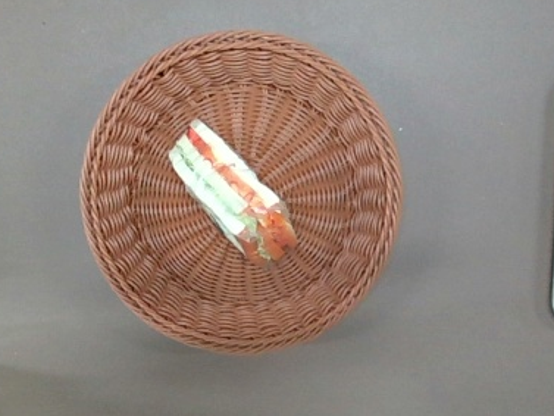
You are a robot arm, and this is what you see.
Query: Is the arm more likely to bump nearby things while moving the sandwich than while moving the round reddish-brown wicker basket at (131, 256)?
Result: No
Query: If both sat the same distance from one lamp, which of the round reddish-brown wicker basket at (131, 256) or the sandwich would cast the smaller shadow?
Result: The sandwich
